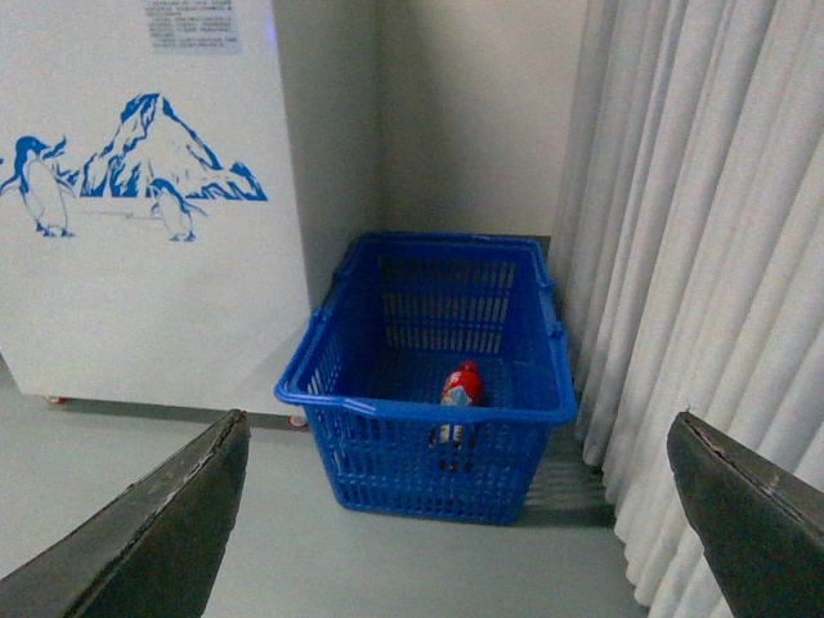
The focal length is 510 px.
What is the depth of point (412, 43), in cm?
90.2
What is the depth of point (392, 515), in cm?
75.1
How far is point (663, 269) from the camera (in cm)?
54.1
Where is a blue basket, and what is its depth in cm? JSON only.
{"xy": [419, 303], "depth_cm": 96.8}
